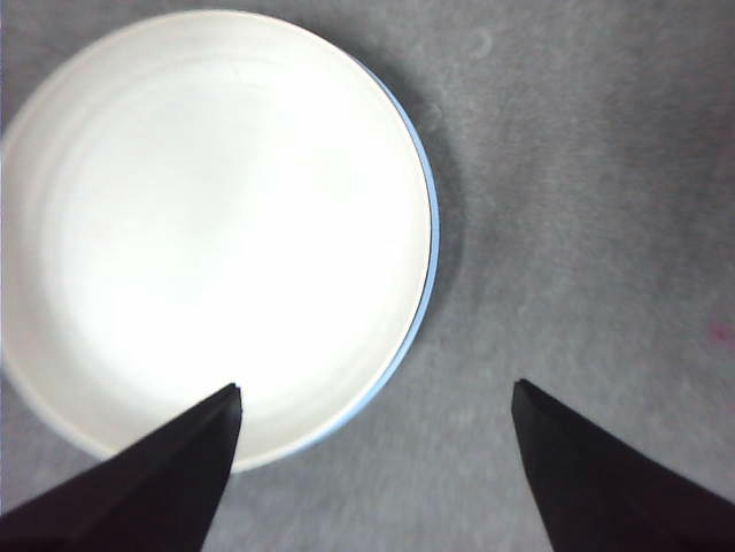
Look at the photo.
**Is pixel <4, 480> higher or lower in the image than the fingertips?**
Lower.

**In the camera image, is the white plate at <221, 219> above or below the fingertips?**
Above.

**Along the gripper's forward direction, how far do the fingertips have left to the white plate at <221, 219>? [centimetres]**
15.0 cm.

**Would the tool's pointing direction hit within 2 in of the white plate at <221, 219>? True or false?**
false

